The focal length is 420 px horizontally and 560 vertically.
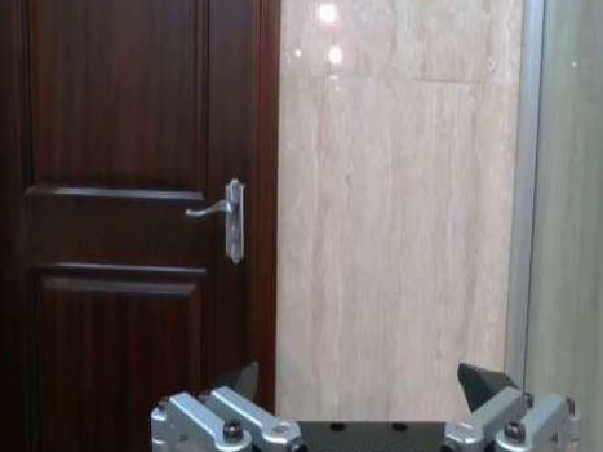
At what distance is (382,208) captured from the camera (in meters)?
0.876

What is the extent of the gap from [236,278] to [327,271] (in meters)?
0.244

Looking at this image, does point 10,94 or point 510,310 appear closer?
point 510,310

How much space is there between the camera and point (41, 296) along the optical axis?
1077mm

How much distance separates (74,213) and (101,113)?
0.635 ft

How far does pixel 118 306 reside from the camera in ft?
3.476

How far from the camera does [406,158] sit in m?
0.865

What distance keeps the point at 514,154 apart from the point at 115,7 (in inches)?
36.60

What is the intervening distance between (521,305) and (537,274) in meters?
0.064

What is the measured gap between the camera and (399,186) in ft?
2.853

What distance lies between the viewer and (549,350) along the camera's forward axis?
2.404 ft

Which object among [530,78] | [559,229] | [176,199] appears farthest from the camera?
[176,199]

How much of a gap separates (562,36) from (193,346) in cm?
93.7

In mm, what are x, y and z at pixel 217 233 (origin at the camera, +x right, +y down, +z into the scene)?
(-198, 12, 1022)

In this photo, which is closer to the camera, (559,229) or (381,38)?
(559,229)

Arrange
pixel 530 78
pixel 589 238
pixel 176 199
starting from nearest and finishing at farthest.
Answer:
pixel 589 238 < pixel 530 78 < pixel 176 199

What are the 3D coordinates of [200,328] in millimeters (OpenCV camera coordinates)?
(-242, 186, 1039)

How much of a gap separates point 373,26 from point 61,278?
86.0cm

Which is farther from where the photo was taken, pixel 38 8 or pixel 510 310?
pixel 38 8

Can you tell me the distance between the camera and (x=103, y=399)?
3.540 feet

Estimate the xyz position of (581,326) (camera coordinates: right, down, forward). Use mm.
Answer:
(447, 120, 633)

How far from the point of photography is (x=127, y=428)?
3.537 feet

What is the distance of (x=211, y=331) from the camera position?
1.037 meters
